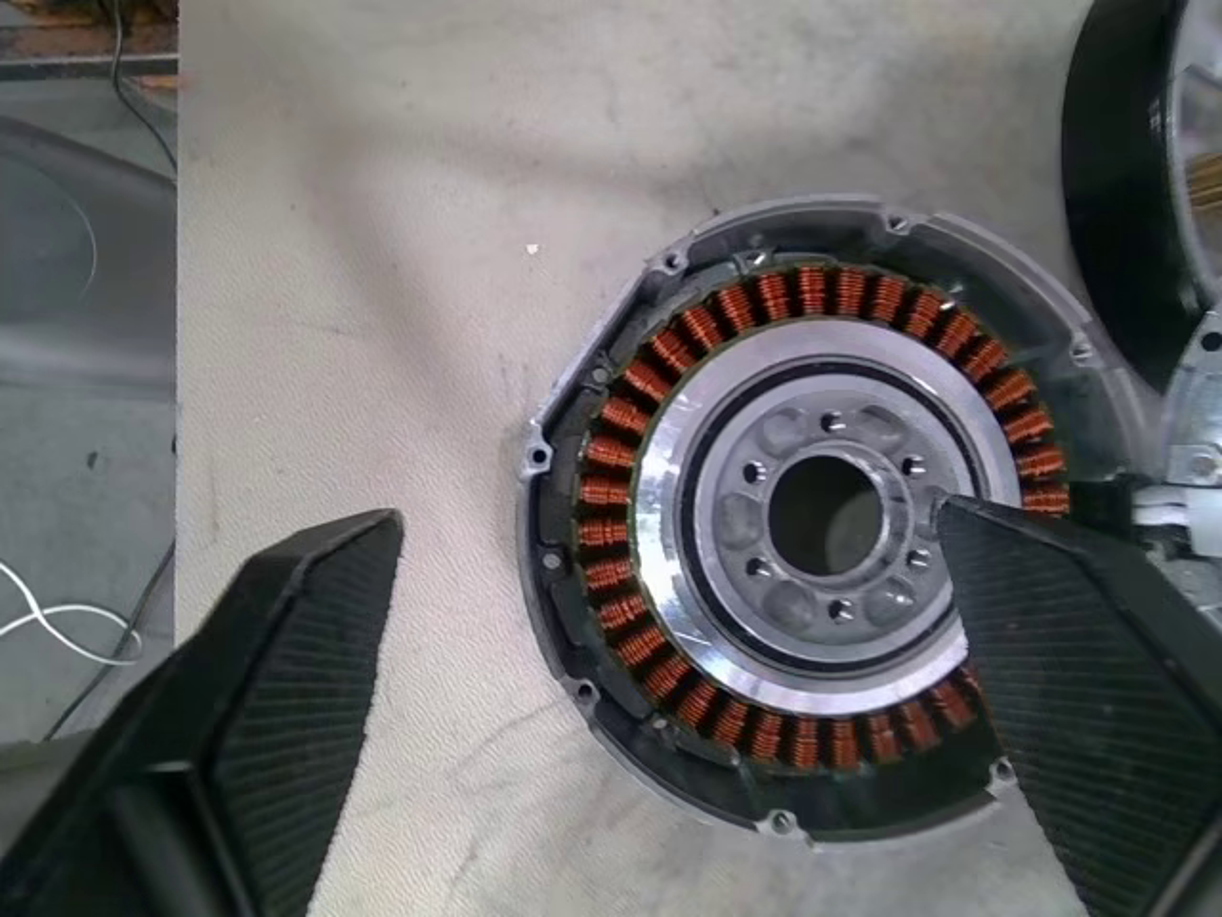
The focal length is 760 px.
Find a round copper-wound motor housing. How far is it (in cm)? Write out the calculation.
Location: (814, 524)
Endpoints: (691, 805), (922, 218)
Size in the image = sqrt((922 - 691)**2 + (805 - 218)**2) = 631 px
Actual size ~ 9.5 cm
Distance = focal length * actual size / size in the image = 760 * 9.5 / 631 = 11.4 cm
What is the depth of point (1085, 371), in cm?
11.8
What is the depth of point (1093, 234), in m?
0.117
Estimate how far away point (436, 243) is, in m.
0.135
